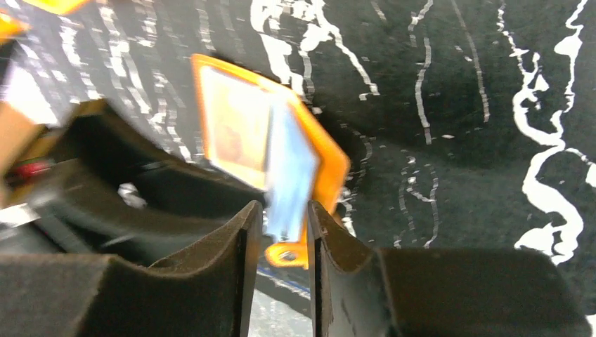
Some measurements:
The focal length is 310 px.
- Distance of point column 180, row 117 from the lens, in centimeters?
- The camera is 30.1 cm from point column 180, row 117.
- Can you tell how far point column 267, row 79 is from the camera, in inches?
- About 8.1 in.
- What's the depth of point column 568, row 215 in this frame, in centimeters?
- 14.3 cm.
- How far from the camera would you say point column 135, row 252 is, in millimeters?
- About 147 mm.
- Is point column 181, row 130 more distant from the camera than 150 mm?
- Yes
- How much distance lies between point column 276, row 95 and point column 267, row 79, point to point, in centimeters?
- Approximately 1.5 cm.
